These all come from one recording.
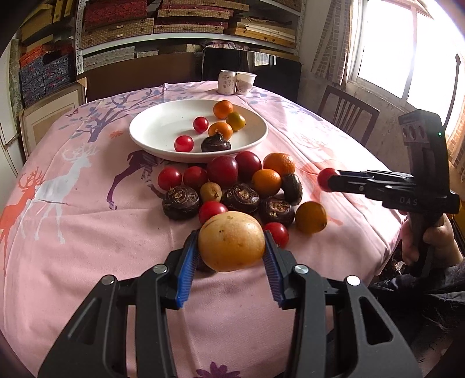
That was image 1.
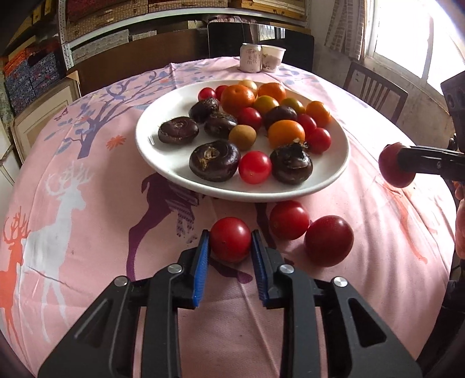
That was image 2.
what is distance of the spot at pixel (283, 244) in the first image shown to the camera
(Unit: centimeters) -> 15.9
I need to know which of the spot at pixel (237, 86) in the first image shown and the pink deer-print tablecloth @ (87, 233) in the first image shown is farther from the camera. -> spot at pixel (237, 86) in the first image shown
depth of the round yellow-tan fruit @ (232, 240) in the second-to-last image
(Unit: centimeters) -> 9.7
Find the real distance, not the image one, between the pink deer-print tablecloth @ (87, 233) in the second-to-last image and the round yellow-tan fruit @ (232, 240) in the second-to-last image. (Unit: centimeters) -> 17.3
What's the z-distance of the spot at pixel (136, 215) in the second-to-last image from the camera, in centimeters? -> 18.4
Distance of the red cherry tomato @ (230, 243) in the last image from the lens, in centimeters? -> 10.4
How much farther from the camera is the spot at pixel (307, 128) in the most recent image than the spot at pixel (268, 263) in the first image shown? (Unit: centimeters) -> 9.9
